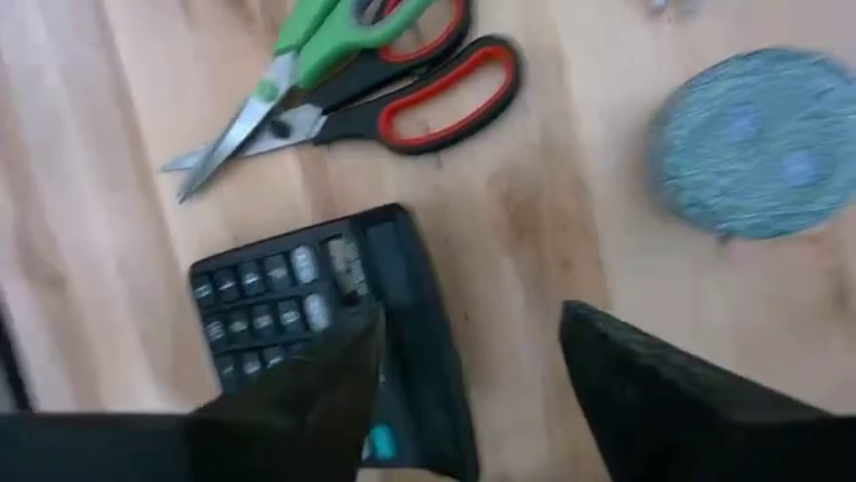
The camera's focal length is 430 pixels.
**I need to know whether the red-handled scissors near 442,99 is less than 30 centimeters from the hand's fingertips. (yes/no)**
yes

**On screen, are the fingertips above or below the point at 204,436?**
above

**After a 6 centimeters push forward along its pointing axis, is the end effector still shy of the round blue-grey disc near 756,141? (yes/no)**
no

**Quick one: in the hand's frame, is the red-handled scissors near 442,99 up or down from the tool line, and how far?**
up by 4.8 centimeters

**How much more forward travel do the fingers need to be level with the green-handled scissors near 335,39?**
11.1 centimeters

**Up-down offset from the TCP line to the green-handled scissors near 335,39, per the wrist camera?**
up by 7.3 centimeters

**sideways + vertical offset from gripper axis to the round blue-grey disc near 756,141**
right by 9.5 centimeters and up by 3.8 centimeters

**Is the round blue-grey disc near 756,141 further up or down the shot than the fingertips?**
up

